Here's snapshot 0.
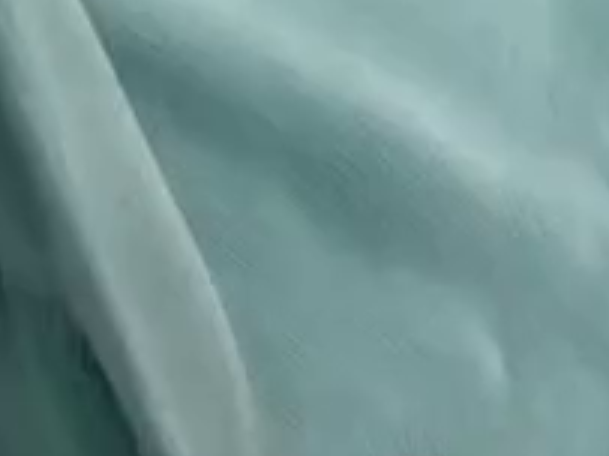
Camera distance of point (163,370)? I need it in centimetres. 12 cm.
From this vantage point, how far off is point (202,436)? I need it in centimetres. 12 cm.
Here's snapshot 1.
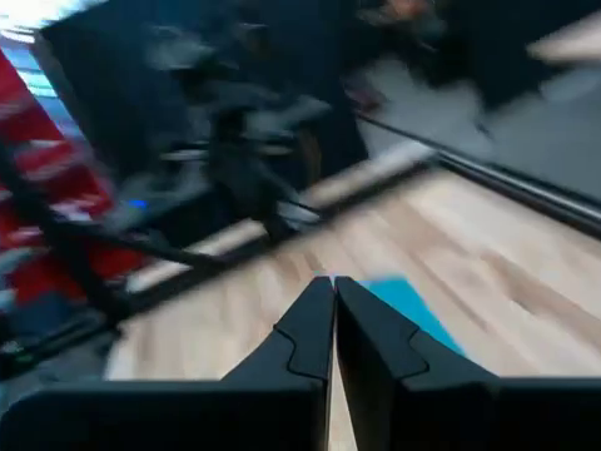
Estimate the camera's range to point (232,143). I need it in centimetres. 54 cm.
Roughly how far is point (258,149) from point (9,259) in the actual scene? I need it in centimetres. 208 cm.
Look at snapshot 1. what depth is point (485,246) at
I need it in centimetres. 59 cm.
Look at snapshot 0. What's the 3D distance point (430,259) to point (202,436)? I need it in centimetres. 4 cm.
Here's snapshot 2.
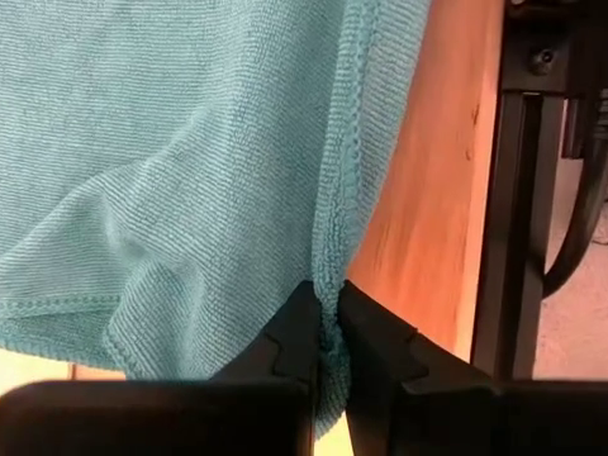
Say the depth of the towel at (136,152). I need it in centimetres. 13 cm.
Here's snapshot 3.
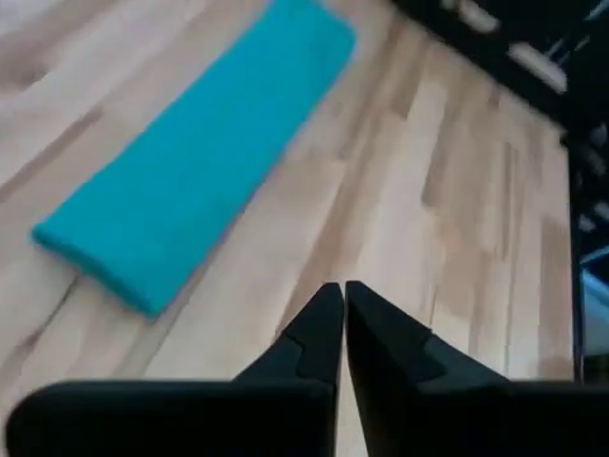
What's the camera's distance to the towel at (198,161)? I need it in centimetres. 34 cm.
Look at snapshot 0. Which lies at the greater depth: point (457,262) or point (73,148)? Point (457,262).
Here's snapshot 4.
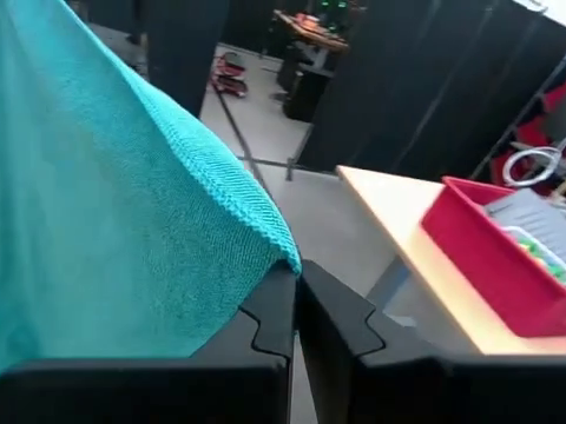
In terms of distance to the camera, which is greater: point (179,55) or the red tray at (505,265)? Point (179,55).
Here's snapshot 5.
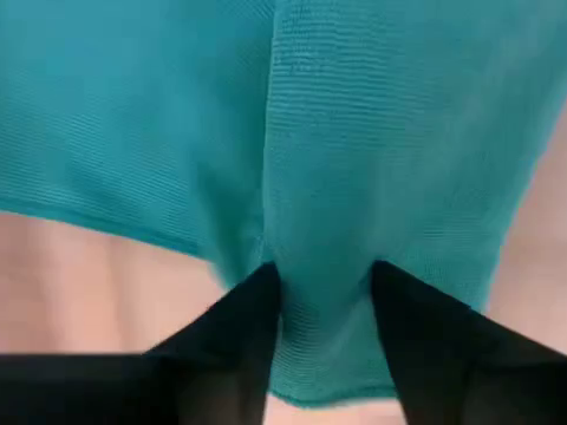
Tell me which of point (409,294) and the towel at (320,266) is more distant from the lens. The towel at (320,266).
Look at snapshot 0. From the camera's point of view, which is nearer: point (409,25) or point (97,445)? Point (97,445).
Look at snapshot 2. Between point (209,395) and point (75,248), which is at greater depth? Point (75,248).
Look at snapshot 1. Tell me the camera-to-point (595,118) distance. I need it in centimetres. 267 cm.
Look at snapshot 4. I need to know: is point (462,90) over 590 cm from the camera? Nope.
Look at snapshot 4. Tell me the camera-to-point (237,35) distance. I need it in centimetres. 570 cm.
